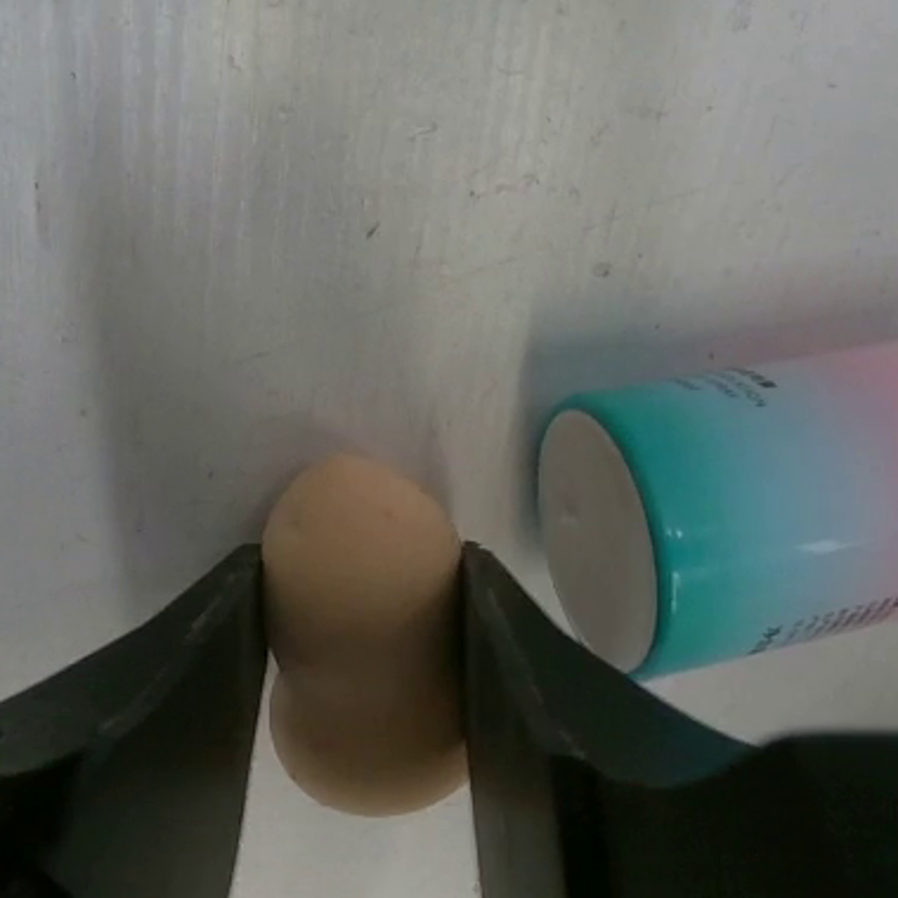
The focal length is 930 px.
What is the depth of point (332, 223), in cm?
13.0
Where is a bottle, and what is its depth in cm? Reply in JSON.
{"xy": [740, 511], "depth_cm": 12.4}
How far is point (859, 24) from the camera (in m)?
0.138
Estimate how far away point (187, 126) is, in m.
0.119
